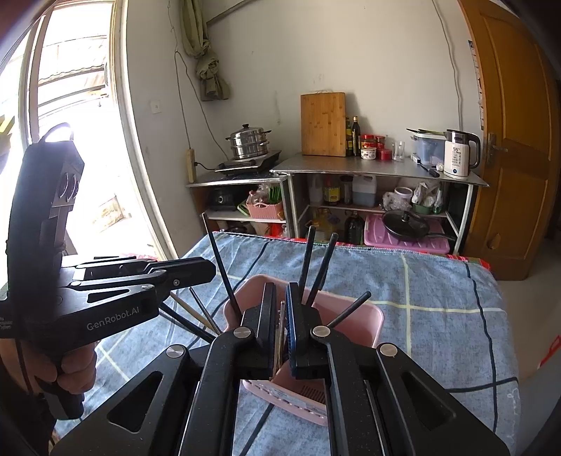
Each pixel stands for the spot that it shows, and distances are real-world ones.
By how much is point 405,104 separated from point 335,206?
874 millimetres

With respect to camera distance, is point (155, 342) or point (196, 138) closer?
point (155, 342)

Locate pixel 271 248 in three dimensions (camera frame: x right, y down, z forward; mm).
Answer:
(-19, 30, 522)

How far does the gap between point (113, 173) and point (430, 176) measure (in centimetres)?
394.3

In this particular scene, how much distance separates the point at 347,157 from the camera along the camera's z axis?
127.0 cm

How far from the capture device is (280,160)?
5.064ft

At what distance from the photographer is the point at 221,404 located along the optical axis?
45mm

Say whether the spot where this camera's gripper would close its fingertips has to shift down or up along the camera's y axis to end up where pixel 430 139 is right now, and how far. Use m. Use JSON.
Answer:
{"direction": "up", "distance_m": 0.572}

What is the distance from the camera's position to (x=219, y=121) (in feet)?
5.02

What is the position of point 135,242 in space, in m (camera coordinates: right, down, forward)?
(-1.807, 0.082, 2.291)

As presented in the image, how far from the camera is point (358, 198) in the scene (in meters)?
1.35

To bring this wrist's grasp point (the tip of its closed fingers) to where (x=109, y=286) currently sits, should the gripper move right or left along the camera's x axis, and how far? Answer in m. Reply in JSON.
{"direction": "left", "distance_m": 0.098}

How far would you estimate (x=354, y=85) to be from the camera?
3.564 feet

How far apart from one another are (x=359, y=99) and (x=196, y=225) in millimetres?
1451

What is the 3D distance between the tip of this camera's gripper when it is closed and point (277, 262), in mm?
349

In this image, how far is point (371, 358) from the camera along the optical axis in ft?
0.21

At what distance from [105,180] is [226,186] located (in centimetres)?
304.0

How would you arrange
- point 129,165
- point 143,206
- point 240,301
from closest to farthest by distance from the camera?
point 240,301
point 129,165
point 143,206

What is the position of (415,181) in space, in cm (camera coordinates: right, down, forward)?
(92.0, -36.5, 121.4)

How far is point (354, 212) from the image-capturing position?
1458mm

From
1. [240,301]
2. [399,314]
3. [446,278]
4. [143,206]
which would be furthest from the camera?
[143,206]

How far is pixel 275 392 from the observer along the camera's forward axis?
18.0 centimetres

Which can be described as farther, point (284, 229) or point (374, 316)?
point (284, 229)

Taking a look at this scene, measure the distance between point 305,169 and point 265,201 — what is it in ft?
1.06

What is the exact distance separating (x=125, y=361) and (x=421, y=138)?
148.1 cm

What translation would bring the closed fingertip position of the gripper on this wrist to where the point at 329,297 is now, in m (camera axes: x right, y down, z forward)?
(0.048, 0.024, 0.072)

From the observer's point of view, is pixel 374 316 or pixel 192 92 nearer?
pixel 374 316
